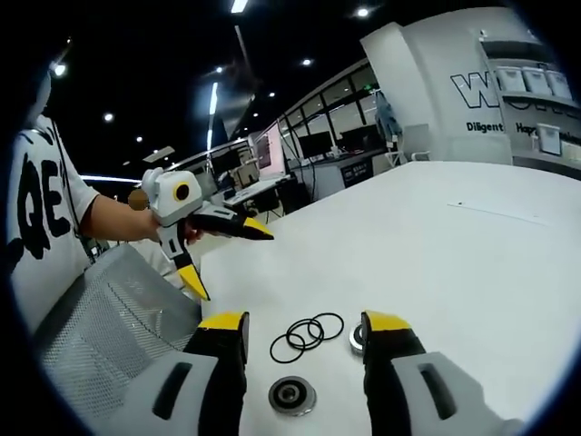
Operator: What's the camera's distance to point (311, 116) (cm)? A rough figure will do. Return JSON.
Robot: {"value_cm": 393}
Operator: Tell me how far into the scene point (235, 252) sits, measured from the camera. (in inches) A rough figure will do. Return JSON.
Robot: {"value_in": 20}
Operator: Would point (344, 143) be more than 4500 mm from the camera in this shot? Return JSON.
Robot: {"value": false}
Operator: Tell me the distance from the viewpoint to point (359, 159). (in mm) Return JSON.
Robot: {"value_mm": 2046}
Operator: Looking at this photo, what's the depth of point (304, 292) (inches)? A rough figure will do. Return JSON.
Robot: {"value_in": 11}
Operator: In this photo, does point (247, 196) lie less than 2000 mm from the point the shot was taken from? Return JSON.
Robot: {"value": true}
